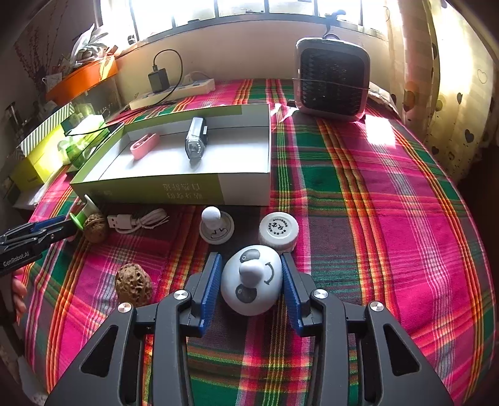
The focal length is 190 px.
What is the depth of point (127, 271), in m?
0.102
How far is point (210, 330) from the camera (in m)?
0.101
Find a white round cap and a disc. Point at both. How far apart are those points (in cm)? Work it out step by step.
White round cap: pixel (278, 231), depth ~ 12.4 cm
Disc: pixel (215, 225), depth ~ 12.7 cm
Difference across the image ~ 4.2 cm
Depth difference = 12.7 - 12.4 = 0.3 cm
Total distance = sqrt(difference across the image**2 + depth difference**2) = sqrt(4.2**2 + 0.3**2) = 4.2 cm
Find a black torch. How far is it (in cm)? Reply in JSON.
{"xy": [196, 138], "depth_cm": 19.3}
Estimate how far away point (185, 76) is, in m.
0.406
